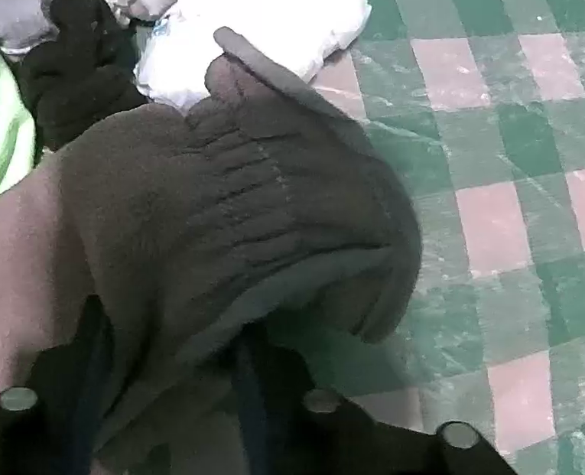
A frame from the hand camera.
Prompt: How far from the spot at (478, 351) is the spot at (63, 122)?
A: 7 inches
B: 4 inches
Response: A: 7 inches

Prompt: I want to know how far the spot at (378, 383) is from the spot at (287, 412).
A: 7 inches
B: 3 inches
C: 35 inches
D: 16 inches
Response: B: 3 inches

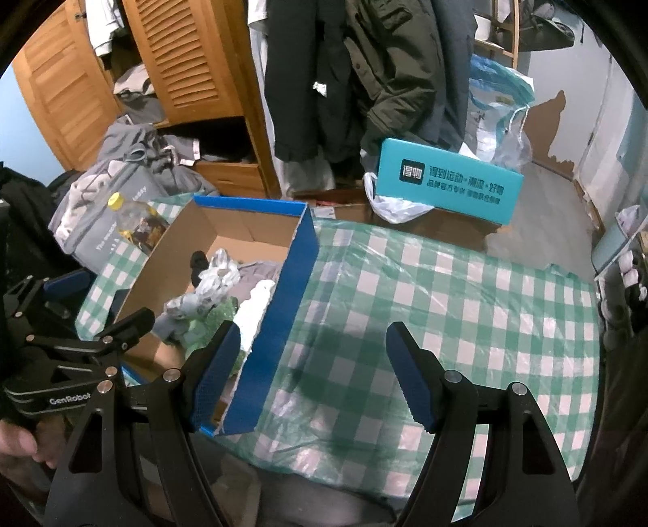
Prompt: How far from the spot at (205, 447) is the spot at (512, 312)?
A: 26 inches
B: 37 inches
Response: A: 26 inches

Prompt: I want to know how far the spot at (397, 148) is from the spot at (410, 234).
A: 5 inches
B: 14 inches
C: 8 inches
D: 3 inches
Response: C: 8 inches

